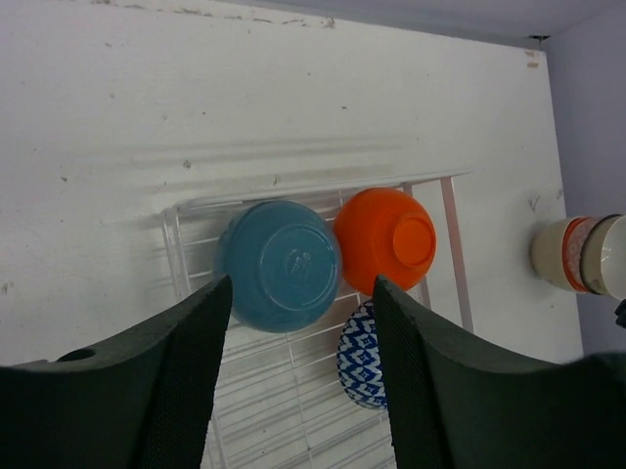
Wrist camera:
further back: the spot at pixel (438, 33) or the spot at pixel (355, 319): the spot at pixel (438, 33)
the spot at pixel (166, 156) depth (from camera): 344 millimetres
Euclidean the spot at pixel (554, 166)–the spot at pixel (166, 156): 627 millimetres
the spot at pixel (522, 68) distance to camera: 617 millimetres
